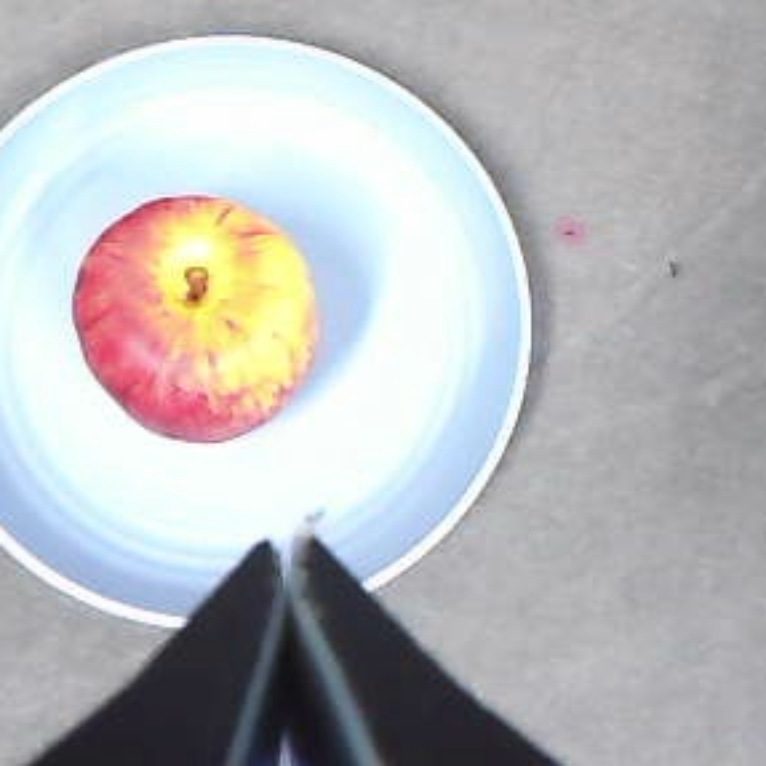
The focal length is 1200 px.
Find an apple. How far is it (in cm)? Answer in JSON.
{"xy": [193, 302], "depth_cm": 33.1}
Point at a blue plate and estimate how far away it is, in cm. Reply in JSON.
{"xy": [132, 516], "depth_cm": 39.4}
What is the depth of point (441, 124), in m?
0.400
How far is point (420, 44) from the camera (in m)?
0.438
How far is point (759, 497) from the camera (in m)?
0.397
